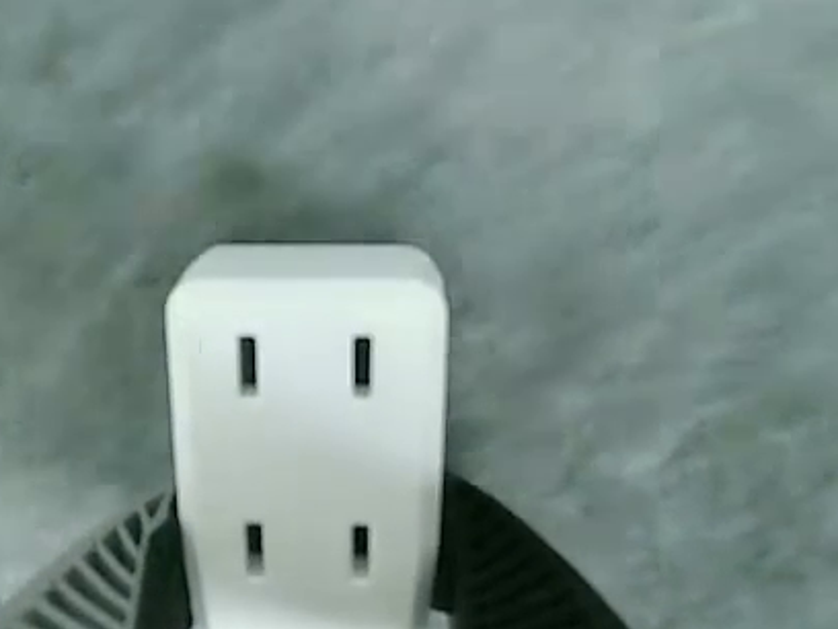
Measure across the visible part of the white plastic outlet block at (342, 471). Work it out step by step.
Real size ≈ 3.2 cm
Edge pixels: (175, 471), (442, 471)
Size in the image = 442 − 175 = 267 px
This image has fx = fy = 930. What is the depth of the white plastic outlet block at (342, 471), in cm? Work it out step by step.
Depth = focal length × real size ÷ size in the image = 930 × 3.2 ÷ 267 = 11.1 cm
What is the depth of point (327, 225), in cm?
12.2
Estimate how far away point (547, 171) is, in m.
0.116
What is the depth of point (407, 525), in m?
0.112
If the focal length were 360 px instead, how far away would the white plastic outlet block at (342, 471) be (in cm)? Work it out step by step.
Depth = focal length × real size ÷ size in the image = 360 × 3.2 ÷ 267 = 4.3 cm
